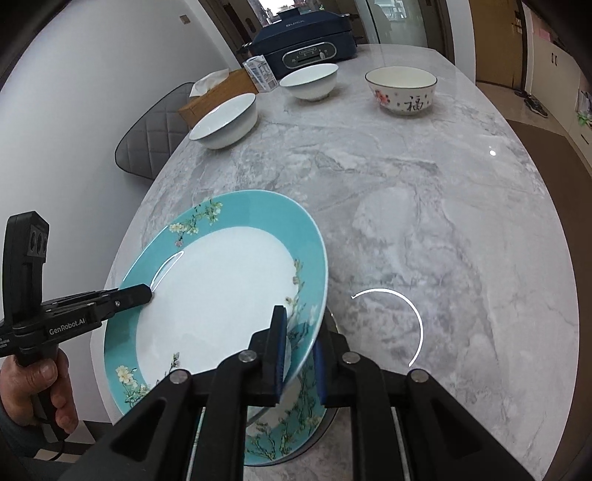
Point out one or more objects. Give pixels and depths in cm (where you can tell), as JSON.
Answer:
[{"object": "flowered bowl", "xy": [401, 90], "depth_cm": 22.0}, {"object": "grey chair", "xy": [155, 136], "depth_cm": 69.6}, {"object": "smaller white bowl", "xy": [309, 81]}, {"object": "dark blue cooker", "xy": [303, 44]}, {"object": "large white bowl", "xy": [225, 122]}, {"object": "small carton", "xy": [261, 72], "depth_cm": 44.4}]

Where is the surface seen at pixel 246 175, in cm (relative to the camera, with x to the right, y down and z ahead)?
(-7.8, -12.6, 33.0)

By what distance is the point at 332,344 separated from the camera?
87 millimetres

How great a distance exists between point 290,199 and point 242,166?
0.232m

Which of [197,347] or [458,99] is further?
[458,99]

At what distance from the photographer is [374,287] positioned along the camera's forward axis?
0.620 ft

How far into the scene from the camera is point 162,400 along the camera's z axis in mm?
52

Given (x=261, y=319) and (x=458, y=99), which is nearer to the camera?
(x=261, y=319)

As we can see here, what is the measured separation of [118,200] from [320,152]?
3.005 feet

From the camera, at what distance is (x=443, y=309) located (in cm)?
15.8

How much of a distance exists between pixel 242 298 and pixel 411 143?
27.9cm

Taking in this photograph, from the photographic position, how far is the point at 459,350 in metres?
0.137

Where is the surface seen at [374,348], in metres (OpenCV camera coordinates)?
(0.063, 0.074, 0.166)

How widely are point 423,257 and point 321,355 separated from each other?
0.151 m

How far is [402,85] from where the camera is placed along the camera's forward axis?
0.274 meters

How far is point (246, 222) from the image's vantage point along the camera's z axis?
0.193 m

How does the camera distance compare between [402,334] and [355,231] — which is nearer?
[402,334]

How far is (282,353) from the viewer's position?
87mm
